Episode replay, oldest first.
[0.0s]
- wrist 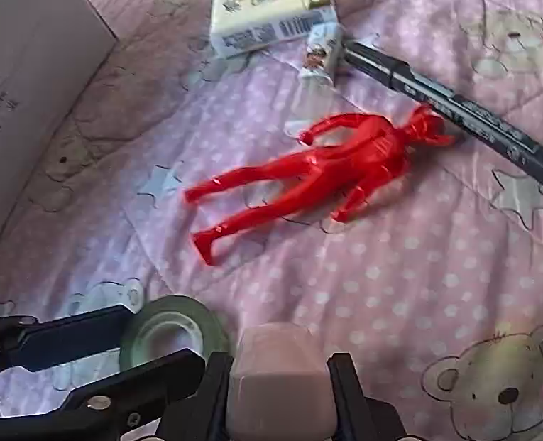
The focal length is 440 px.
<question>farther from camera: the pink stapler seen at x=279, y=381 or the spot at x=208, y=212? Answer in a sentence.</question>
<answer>My answer is the spot at x=208, y=212.</answer>
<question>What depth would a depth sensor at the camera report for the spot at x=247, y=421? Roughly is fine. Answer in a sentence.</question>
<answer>Its depth is about 4 in.</answer>
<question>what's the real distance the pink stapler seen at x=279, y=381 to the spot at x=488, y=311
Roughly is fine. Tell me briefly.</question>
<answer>Just about 4 in.</answer>
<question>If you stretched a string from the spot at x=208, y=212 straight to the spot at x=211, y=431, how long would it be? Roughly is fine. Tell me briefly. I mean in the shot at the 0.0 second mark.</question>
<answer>Looks like 5 in.</answer>
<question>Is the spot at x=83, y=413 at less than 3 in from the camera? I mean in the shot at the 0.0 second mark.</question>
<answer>no</answer>
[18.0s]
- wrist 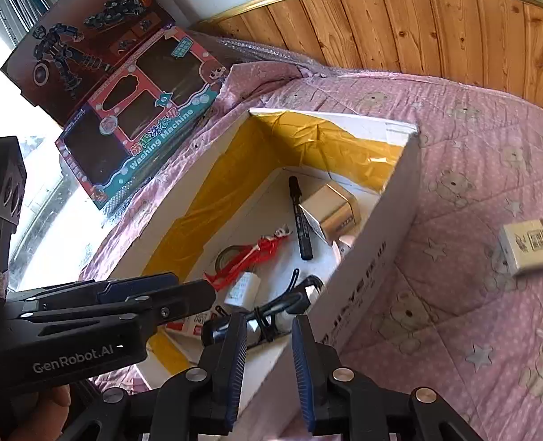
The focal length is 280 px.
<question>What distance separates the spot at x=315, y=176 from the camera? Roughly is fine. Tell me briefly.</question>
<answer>Approximately 15 in.</answer>
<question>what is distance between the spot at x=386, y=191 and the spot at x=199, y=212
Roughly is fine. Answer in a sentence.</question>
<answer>They're about 9 in apart.</answer>
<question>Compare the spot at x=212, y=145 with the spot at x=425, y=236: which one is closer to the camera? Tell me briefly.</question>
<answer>Going with the spot at x=425, y=236.</answer>
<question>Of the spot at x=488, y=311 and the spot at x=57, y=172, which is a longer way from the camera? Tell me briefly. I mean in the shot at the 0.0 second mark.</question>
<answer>the spot at x=57, y=172</answer>
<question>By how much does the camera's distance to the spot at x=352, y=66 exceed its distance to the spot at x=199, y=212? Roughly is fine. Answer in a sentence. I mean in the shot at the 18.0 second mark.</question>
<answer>Depth difference is 8 in.</answer>
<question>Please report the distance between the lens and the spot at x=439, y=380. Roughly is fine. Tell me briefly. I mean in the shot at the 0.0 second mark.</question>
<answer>Somewhere near 5 in.</answer>
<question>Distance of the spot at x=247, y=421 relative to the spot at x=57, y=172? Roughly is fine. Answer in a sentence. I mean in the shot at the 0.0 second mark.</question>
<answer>It comes to 9 in.</answer>
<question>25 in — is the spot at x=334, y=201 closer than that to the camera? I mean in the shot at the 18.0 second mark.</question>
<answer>yes</answer>
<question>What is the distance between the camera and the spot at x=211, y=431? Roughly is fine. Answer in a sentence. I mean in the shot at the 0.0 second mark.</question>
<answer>That's 3 in.</answer>
